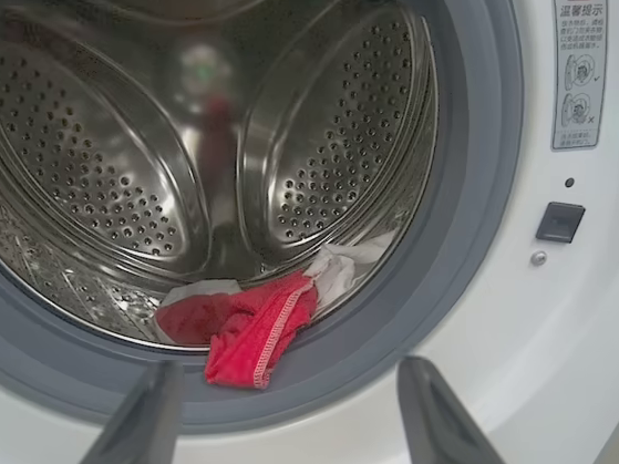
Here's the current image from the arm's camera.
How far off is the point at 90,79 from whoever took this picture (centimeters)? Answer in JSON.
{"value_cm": 57.6}
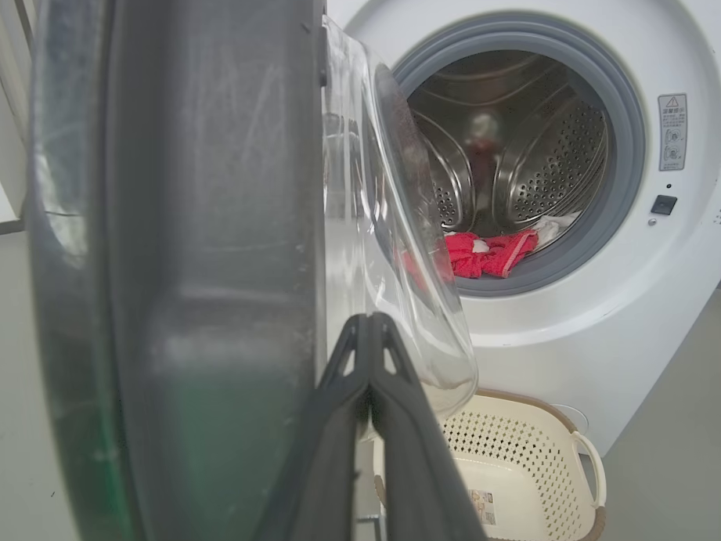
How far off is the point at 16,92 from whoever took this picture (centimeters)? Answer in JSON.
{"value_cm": 138.7}
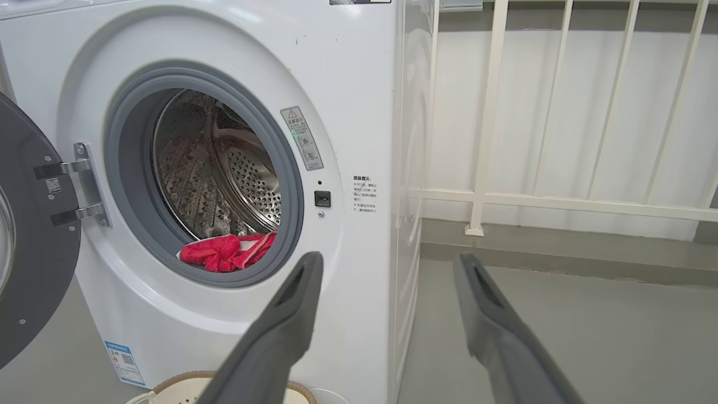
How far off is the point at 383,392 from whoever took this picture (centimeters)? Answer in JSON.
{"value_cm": 49.6}
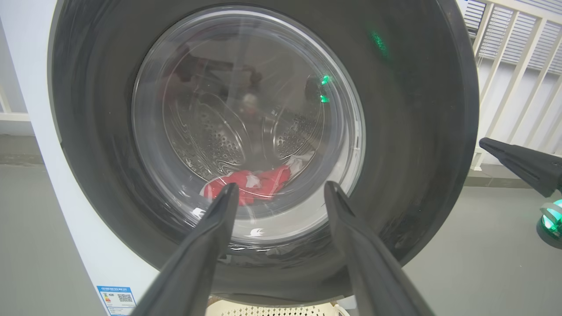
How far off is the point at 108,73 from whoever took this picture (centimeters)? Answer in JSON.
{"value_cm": 25.4}
